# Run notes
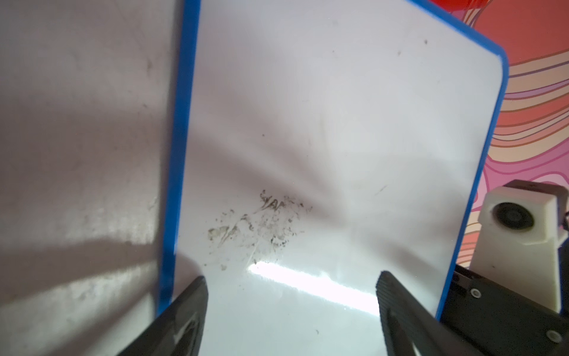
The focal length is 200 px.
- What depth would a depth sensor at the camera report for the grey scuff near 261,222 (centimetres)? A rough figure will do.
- The distance from the camera to the grey scuff near 261,222 comes out to 11 cm.
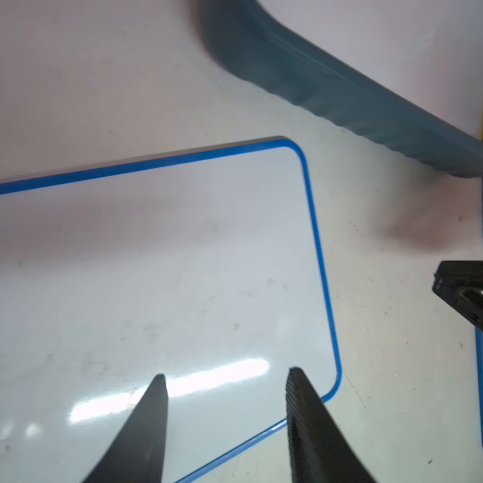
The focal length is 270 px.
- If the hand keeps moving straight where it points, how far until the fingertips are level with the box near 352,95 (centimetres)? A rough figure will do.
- The approach-axis offset between the TCP and the box near 352,95 is 14 cm.
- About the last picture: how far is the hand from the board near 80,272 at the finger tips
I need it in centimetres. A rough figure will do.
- Straight-line range from the fingertips to the board near 80,272: 12 cm.
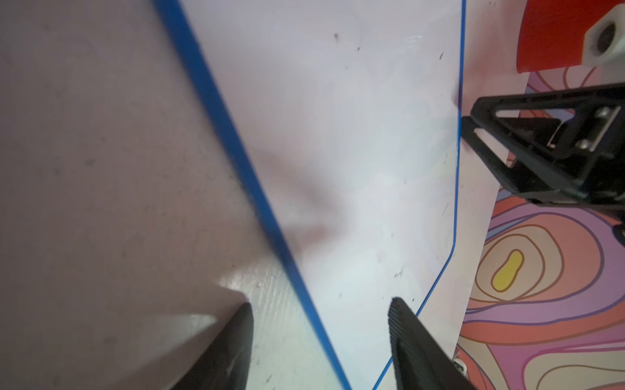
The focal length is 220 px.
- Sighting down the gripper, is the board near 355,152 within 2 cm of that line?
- nope
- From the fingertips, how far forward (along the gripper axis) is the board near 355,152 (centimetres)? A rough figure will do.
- The fingertips would draw level with the board near 355,152 after a forward move of 5 cm.
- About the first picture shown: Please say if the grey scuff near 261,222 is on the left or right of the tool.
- Compared with the jaws, the grey scuff near 261,222 is off to the left.
